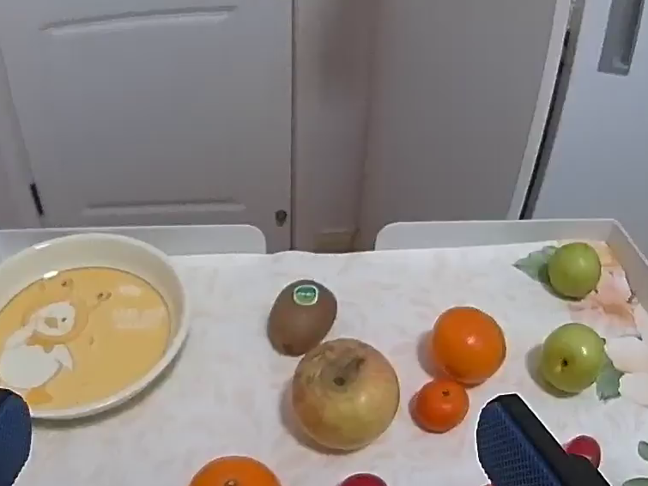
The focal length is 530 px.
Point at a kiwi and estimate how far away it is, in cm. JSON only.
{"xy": [305, 309], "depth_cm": 39.2}
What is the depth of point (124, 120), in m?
1.311
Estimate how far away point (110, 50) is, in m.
1.187
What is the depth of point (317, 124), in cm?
132.7
